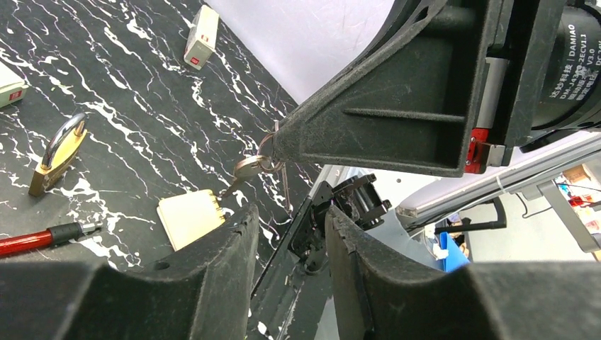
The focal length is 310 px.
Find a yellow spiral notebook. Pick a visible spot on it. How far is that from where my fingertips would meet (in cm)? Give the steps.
Where the fingertips would meet: at (289, 209), depth ≈ 14.9 cm
Yellow spiral notebook: at (191, 214), depth ≈ 40.3 cm
Ahead = object depth - fingertip depth = 40.3 - 14.9 = 25.4 cm
Right of the fingertips ≈ -13.4 cm
Down from the fingertips ≈ 3.7 cm
Straight-line distance = √(ahead² + right² + down²) = √(25.4² + (-13.4)² + 3.7²) = 29.0 cm
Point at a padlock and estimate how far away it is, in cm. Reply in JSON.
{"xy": [61, 152], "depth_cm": 29.4}
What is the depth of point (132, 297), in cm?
3.9
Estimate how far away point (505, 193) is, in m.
0.673
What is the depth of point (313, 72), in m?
0.717
